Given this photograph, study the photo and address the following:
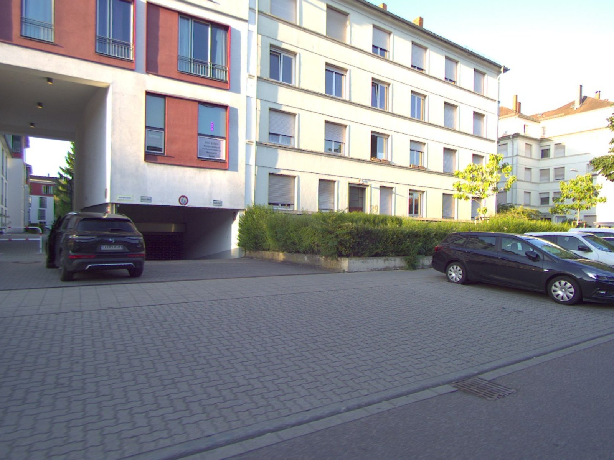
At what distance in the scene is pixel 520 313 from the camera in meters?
7.29

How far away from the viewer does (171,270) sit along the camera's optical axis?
11.0 metres

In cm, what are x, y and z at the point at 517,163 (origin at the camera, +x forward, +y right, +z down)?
(4959, 2713, -821)

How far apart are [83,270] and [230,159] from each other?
8.45m

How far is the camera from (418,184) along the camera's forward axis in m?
24.9

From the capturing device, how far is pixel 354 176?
21.6 metres

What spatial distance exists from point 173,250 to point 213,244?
5.17 m

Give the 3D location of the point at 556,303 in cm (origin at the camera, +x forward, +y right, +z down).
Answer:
(842, 545, 155)

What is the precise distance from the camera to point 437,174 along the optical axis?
2596cm

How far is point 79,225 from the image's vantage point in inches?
333

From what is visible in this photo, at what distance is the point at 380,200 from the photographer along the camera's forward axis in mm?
23131

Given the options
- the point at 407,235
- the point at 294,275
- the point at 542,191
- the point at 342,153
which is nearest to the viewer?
the point at 294,275

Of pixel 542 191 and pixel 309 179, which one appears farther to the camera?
pixel 542 191

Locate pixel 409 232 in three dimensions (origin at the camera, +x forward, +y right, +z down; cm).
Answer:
(1407, 378, 10)

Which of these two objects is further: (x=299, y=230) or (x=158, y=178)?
(x=158, y=178)

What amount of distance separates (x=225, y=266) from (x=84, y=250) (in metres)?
4.75

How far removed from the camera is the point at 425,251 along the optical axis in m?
14.5

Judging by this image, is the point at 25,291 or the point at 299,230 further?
the point at 299,230

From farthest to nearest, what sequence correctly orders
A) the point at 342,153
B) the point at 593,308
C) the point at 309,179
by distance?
1. the point at 342,153
2. the point at 309,179
3. the point at 593,308

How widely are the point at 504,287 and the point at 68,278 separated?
11099 millimetres

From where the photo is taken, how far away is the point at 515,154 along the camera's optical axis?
4924 centimetres

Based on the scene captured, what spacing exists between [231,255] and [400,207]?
11.5 metres

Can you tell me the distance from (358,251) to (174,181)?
8514 millimetres
